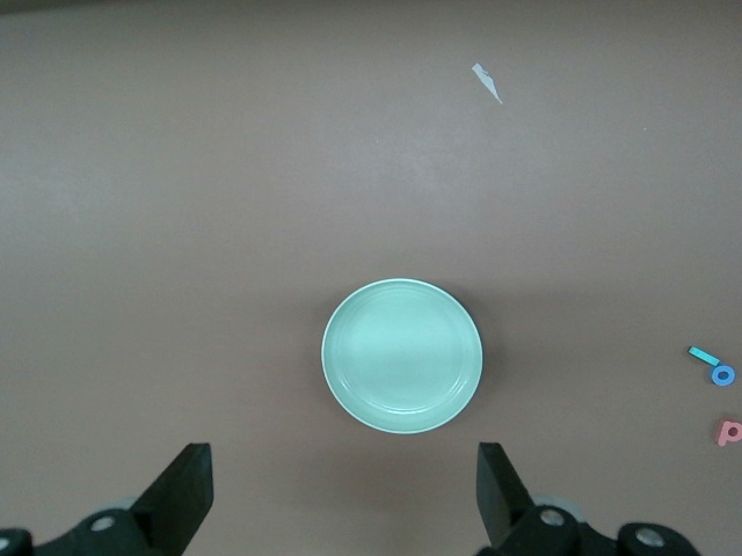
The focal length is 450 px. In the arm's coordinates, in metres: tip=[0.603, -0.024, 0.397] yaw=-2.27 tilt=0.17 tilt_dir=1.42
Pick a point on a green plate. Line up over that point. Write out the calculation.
Green plate: at (400, 344)
Going straight down, the gripper lands at: (412, 279)
Gap right in the picture ≈ -0.017 m
Gap up in the picture ≈ -0.087 m
Picture right, in the arm's axes = (cos(yaw), sin(yaw)) = (cos(-2.27), sin(-2.27)) = (-0.644, -0.765)
Picture up, in the arm's axes = (-sin(yaw), cos(yaw)) = (0.765, -0.644)
Move = gap right × picture right + gap up × picture up = -0.017 × (-0.644, -0.765) + (-0.087) × (0.765, -0.644) = (-0.056, 0.069) m
Target = tip + move = (0.603, -0.024) + (-0.056, 0.069) = (0.547, 0.045) m
Length of the move = √((-0.056)² + 0.069²) = 0.089 m
Lined up already (within 0.02 m)? 0.089 ≥ 0.02, so no
